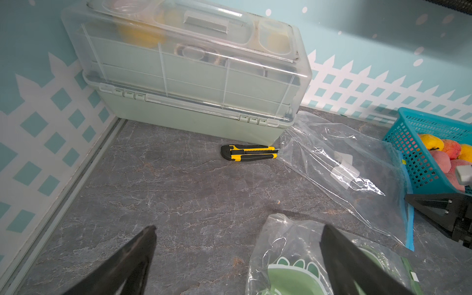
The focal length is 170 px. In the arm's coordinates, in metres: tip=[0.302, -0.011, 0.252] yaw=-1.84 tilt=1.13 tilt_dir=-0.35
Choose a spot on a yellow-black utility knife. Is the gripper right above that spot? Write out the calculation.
Yellow-black utility knife: pixel (249, 153)
Where the gripper would land: (213, 263)
Gap right in the picture ≈ 0.068 m
Gap up in the picture ≈ 0.210 m
Picture right, in the arm's axes = (cos(yaw), sin(yaw)) = (cos(-1.84), sin(-1.84)) = (-0.266, -0.964)
Picture up, in the arm's axes = (-sin(yaw), cos(yaw)) = (0.964, -0.266)
Move = gap right × picture right + gap up × picture up = 0.068 × (-0.266, -0.964) + 0.210 × (0.964, -0.266) = (0.184, -0.121) m
Goal = tip + move = (0.302, -0.011) + (0.184, -0.121) = (0.486, -0.132) m
Distance to move = √(0.184² + (-0.121)²) = 0.220 m
Lined up (within 0.02 m)? 0.220 ≥ 0.02, so no
